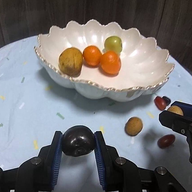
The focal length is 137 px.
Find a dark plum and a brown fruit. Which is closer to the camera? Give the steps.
Dark plum: pixel (78, 143), depth ~ 10.2 cm
Brown fruit: pixel (71, 61), depth ~ 25.3 cm
Depths: 10.2 < 25.3
Closer: dark plum
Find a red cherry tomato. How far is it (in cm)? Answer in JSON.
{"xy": [166, 140], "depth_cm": 16.6}
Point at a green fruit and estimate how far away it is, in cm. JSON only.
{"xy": [113, 44], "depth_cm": 30.0}
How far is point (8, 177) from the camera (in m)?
0.06
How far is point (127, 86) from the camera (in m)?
0.25
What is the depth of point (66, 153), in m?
0.10
